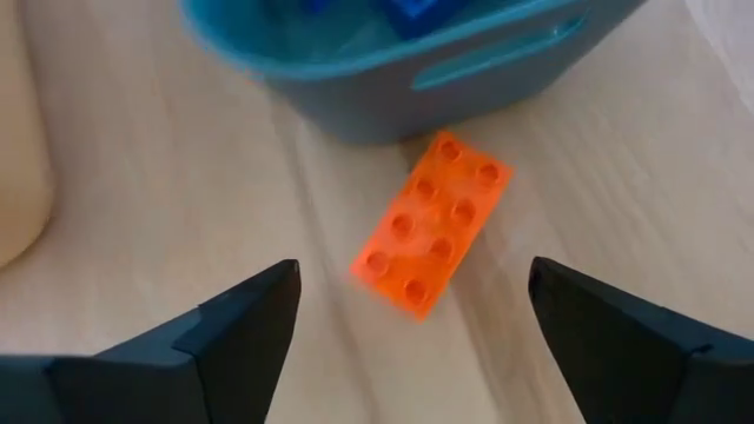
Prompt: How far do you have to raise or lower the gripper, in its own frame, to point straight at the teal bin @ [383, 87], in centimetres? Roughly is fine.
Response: 5 centimetres up

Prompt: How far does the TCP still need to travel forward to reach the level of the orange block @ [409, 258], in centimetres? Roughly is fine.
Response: 3 centimetres

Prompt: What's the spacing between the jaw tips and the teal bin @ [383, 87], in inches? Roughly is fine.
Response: 2 inches

